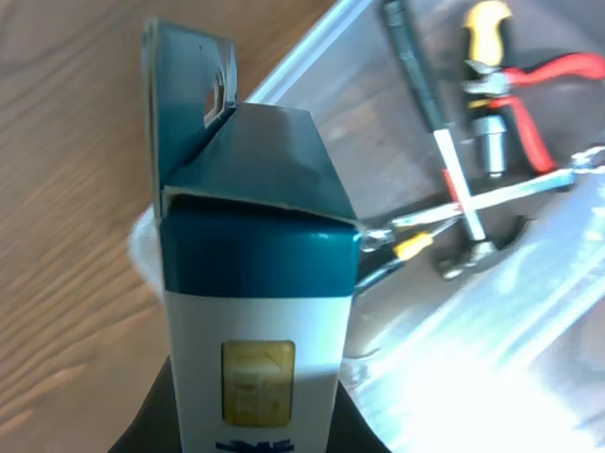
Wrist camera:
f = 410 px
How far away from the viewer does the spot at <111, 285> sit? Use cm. approximately 32 cm
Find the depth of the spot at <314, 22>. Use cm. approximately 31 cm
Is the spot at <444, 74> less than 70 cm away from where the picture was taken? yes
